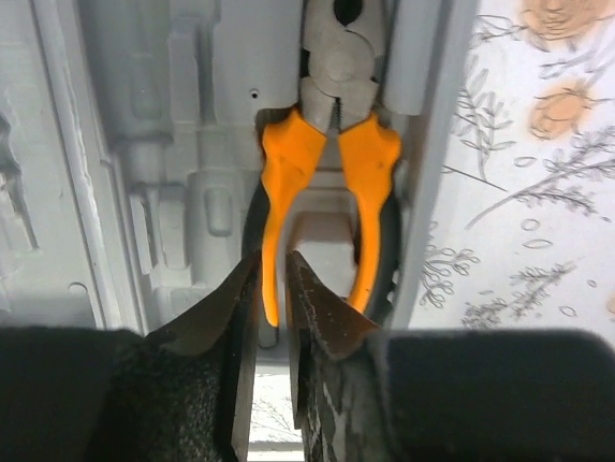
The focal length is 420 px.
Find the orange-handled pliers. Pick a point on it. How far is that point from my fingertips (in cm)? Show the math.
Where the fingertips would meet: pixel (273, 261), depth ~ 14.9 cm
Orange-handled pliers: pixel (343, 40), depth ~ 12.5 cm
Ahead = object depth - fingertip depth = 12.5 - 14.9 = -2.4 cm
Right of the fingertips ~ 2.1 cm
Down from the fingertips ~ -6.9 cm
Total distance = sqrt(ahead**2 + right**2 + down**2) = sqrt((-2.4)**2 + 2.1**2 + (-6.9)**2) = 7.6 cm
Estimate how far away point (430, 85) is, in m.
0.13
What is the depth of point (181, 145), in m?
0.15
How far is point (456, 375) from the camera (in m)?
0.03
